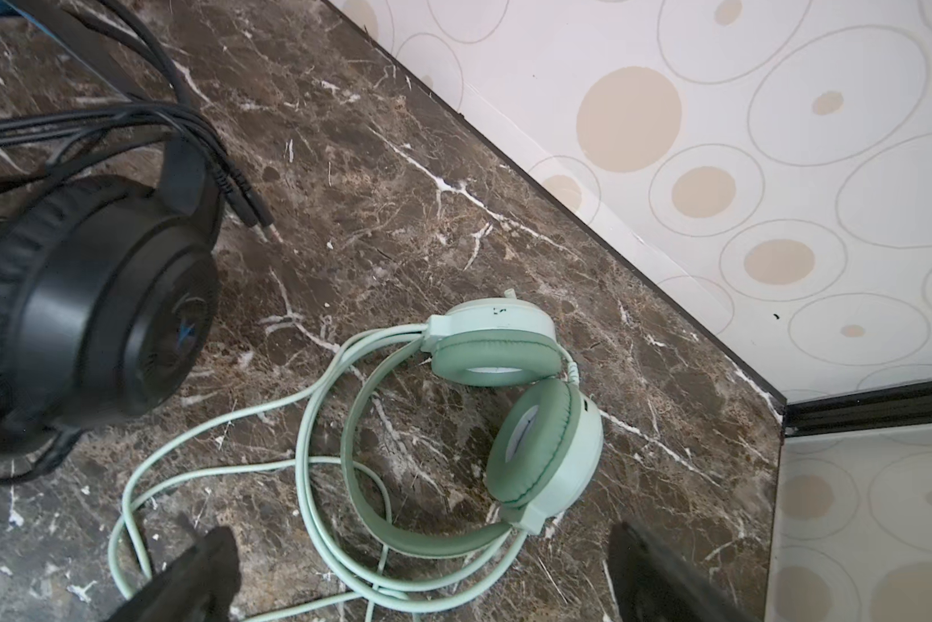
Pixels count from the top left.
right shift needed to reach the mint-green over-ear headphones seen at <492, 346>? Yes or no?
Yes
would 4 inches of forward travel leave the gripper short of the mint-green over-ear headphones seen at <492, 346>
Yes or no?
Yes
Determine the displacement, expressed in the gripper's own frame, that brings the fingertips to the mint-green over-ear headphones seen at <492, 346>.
2.0 inches right, 1.9 inches down and 6.8 inches forward
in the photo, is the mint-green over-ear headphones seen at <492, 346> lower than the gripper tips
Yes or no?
No
